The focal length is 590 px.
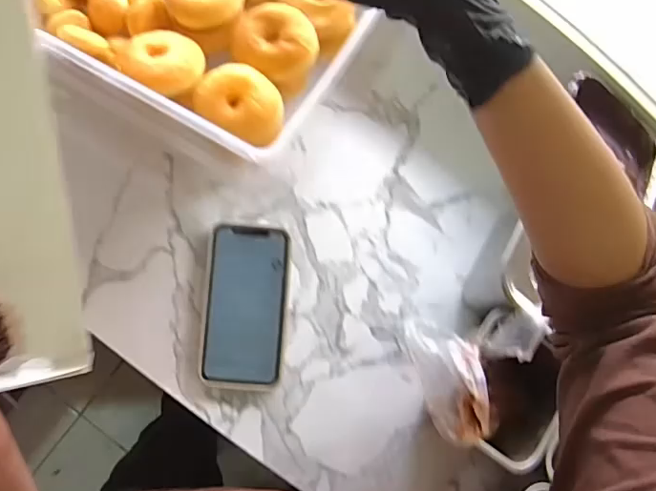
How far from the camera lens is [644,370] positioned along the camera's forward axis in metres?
0.263

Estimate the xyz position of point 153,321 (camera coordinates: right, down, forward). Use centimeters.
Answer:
(-15.8, 7.0, 52.1)

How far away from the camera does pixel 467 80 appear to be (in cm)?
24.6

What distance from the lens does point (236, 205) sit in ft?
1.839

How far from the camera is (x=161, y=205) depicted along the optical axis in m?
0.545

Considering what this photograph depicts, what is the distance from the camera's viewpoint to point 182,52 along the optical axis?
0.460 metres

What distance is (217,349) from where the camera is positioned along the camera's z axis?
52.1cm

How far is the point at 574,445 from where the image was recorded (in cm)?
27.3

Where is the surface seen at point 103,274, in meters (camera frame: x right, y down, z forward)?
(-0.209, 0.027, 0.522)

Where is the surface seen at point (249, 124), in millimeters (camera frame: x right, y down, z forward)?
(-59, -93, 446)

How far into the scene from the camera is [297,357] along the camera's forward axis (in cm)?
54.6

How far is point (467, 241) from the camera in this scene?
61.5 centimetres

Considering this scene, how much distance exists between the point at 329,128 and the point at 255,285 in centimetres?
18.1
